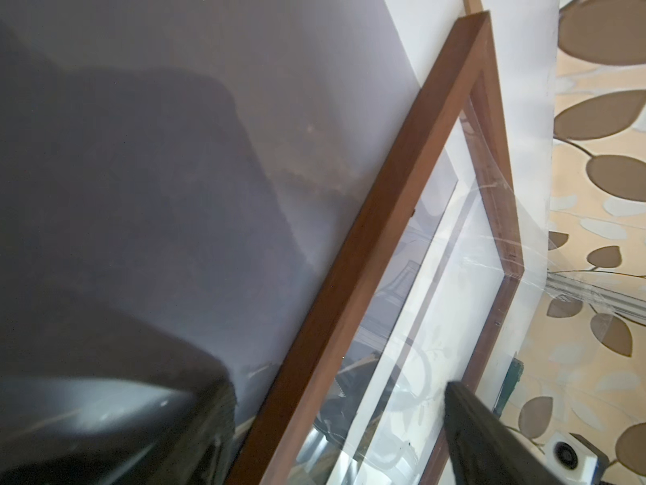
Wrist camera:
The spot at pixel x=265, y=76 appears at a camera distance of 80 mm.
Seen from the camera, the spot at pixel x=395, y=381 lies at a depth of 196 mm.
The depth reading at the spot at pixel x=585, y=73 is 290 mm.
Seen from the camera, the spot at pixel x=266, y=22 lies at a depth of 76 mm.
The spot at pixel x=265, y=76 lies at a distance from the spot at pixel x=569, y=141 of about 482 mm.
